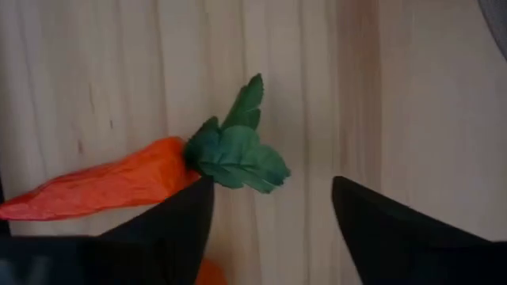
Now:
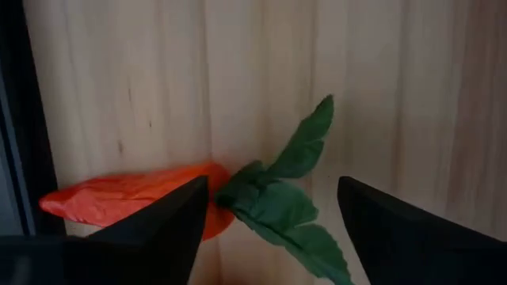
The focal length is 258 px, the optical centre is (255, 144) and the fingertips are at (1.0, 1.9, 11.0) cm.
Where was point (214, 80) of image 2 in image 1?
[168, 77]
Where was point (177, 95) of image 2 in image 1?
[136, 93]
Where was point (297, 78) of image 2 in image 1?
[233, 70]
